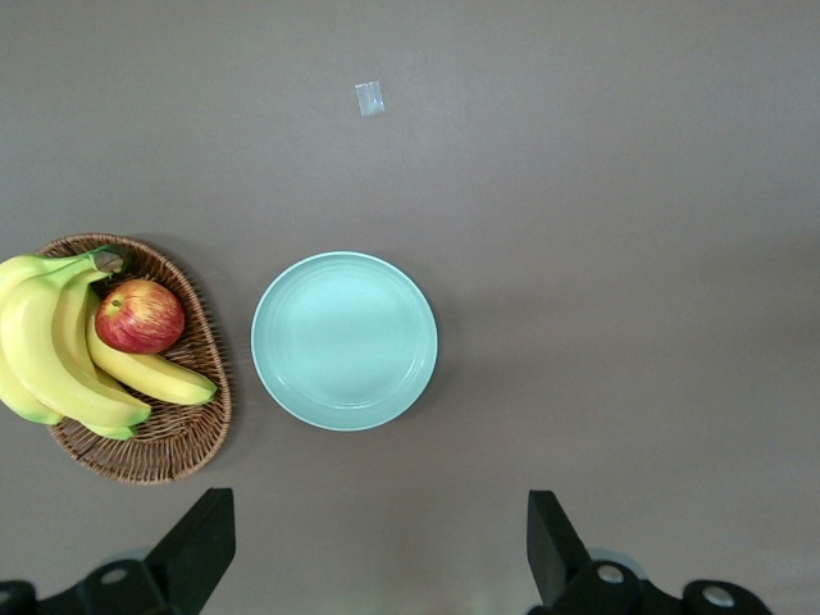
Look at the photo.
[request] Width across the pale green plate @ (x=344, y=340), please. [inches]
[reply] about 7.9 in
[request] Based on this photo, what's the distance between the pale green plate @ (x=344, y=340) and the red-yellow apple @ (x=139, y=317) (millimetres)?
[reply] about 203 mm
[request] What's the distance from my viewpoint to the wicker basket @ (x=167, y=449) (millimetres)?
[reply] about 567 mm
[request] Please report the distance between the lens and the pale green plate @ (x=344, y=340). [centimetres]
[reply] about 55.1 cm
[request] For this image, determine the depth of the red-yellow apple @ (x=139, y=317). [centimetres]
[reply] about 46.6 cm
